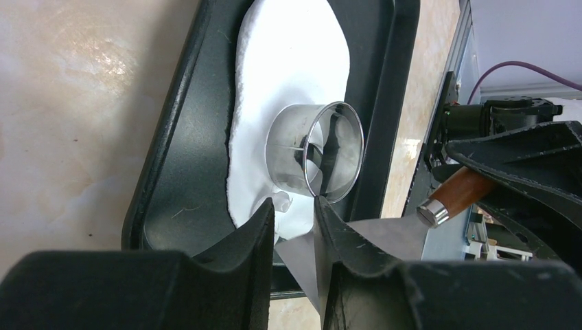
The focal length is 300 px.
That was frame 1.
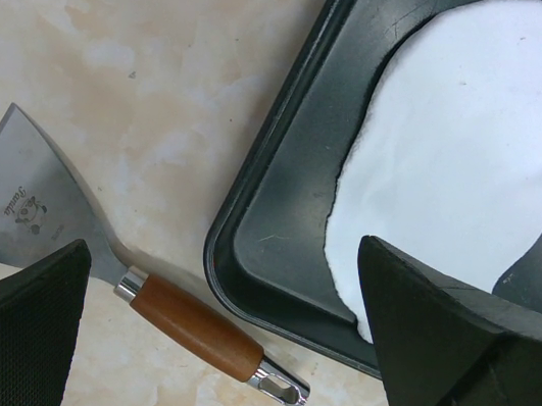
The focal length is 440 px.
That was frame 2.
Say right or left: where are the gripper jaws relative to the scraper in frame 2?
right
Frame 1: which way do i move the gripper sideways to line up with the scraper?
right
